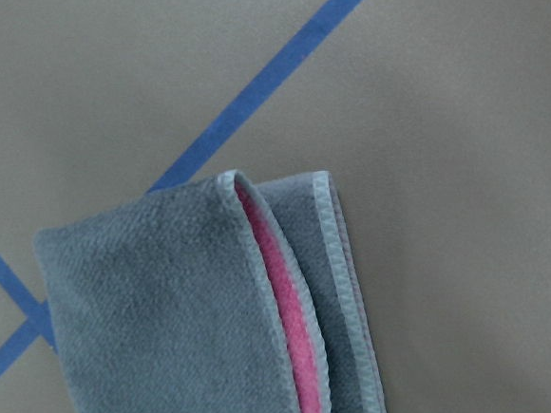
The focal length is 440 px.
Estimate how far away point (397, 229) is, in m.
0.175
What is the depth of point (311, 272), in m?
0.167
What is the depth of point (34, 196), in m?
0.207
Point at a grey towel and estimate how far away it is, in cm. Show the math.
Pixel: (209, 323)
Endpoints: (62, 363), (360, 296)
Apparent size = √((360 - 62)² + (363 - 296)²) = 305 px
Real size ≈ 12.7 cm
Depth = focal length · real size / apparent size = 440 · 12.7 / 305 = 18.3 cm
